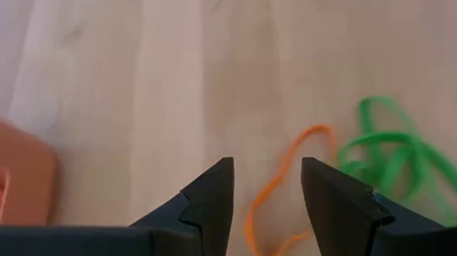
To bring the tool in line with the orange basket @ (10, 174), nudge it left.
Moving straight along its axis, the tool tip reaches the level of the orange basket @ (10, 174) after 0.019 metres.
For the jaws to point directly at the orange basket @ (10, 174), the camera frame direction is down.
